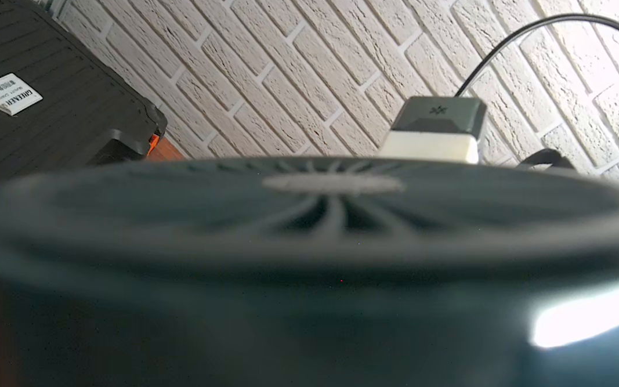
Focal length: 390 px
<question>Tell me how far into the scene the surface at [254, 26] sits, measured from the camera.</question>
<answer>That's 71 cm.</answer>
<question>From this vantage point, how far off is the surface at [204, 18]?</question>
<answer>It's 72 cm away.</answer>
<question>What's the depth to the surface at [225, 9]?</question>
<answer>I'd say 71 cm.</answer>
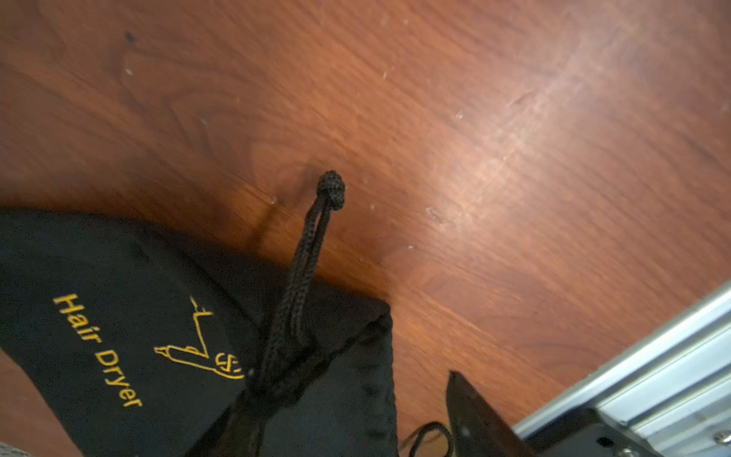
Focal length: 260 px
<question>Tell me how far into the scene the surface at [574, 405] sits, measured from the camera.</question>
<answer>That's 15 cm.</answer>
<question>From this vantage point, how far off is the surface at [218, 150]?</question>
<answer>It's 11 cm away.</answer>
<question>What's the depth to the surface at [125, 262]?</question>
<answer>I'd say 13 cm.</answer>
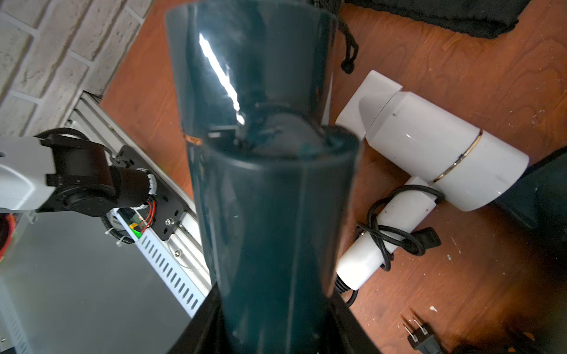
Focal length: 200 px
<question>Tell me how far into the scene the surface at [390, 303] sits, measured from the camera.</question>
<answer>That's 23 cm.</answer>
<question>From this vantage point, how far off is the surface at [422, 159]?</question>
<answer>It's 19 cm away.</answer>
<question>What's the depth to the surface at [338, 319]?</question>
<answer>I'd say 7 cm.</answer>
